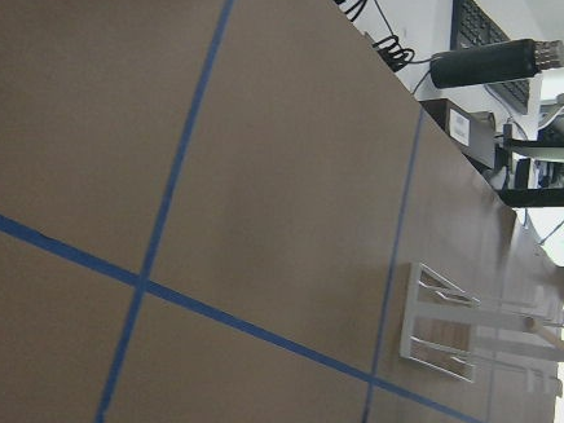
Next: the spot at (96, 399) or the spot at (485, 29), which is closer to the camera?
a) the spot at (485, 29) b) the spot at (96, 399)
b
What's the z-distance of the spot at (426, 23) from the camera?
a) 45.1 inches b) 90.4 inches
a
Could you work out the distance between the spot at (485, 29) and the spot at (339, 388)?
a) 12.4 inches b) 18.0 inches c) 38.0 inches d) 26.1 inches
c
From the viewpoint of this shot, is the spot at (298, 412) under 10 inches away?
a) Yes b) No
b
